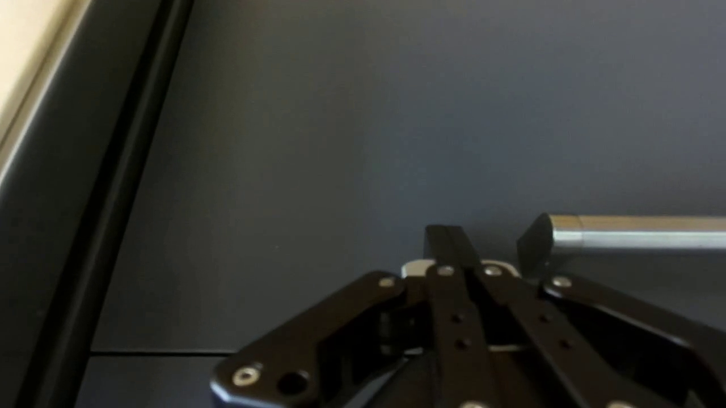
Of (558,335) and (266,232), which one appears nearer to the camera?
(558,335)

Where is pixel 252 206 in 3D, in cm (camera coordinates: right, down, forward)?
(-4.9, 0.1, 18.1)

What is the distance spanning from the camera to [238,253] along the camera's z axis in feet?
0.561

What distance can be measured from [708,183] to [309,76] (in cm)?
20.0

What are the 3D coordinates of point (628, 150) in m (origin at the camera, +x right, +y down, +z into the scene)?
(0.129, -0.027, 0.204)

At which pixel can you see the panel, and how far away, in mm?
(317, 141), 199 mm

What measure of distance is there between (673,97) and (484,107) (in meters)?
0.103

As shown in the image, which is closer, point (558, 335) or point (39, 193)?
point (558, 335)

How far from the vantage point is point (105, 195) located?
0.548 feet

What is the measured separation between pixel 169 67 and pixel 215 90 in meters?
0.027

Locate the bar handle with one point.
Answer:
(641, 232)

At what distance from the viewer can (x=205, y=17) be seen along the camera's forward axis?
234 millimetres

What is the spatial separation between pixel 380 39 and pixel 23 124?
168mm

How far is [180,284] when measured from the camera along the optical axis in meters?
0.164

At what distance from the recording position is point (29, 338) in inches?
5.07

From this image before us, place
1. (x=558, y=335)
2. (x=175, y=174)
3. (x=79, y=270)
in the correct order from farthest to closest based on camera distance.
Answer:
(x=175, y=174), (x=79, y=270), (x=558, y=335)

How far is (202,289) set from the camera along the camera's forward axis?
16.3cm

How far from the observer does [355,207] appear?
183 millimetres

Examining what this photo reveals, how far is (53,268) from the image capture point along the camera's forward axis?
13.9 cm
